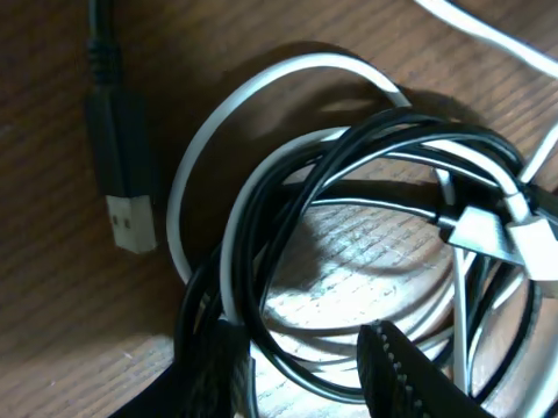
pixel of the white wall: Not in this picture
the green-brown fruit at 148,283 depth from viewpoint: Not in view
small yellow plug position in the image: Not in view
